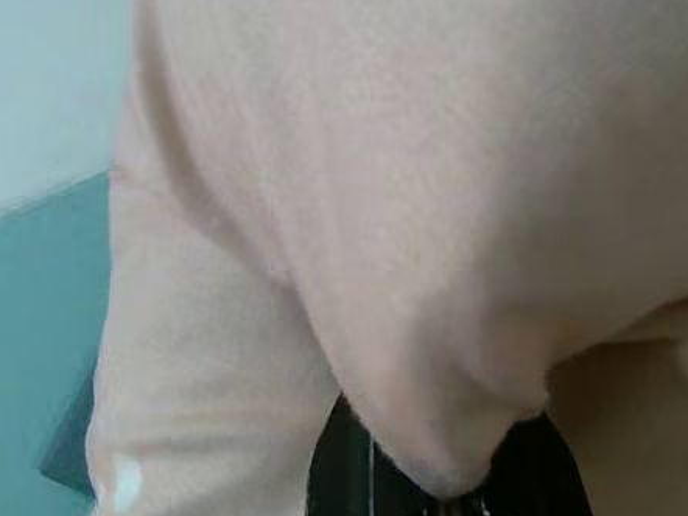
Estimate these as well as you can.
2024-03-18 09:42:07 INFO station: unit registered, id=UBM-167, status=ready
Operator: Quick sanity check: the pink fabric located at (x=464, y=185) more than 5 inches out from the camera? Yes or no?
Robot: no
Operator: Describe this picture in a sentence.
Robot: A close-up of pale, pinkish-beige cloth hanging in folds over dark gripper fingers, with a teal and light blue-grey background on the left.
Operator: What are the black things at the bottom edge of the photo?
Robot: The gripper's fingers
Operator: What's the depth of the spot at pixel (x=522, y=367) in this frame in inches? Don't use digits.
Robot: two inches
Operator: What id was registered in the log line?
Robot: The registered id was UBM-167.
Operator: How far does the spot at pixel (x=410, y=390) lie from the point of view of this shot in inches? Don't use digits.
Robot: two inches
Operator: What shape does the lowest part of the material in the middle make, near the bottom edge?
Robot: A rounded, drooping point
